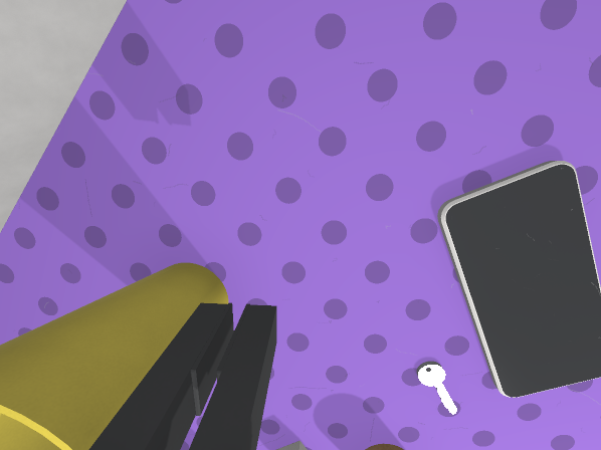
Looking at the point at (224, 34) and the key @ (436, 381), the one further back is the key @ (436, 381).
Along the camera's viewing axis, the cup @ (87, 363) is 0.086 meters out.
Measured from the camera, the closer of the point at (406, 370) and the point at (347, 55) is the point at (347, 55).
The camera sees the phone @ (531, 279) at a depth of 0.147 meters.
The estimated depth of the point at (165, 296) from the camera is 0.133 meters.
From the viewpoint of this photo, the point at (337, 356) is 0.187 meters away.
